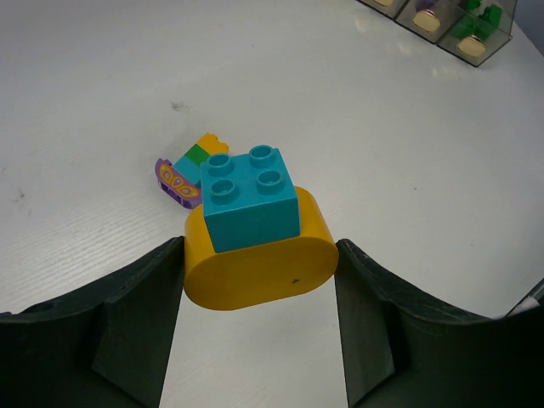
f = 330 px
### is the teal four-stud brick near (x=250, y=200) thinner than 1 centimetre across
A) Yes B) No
B

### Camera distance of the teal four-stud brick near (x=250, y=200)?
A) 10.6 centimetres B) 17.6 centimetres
A

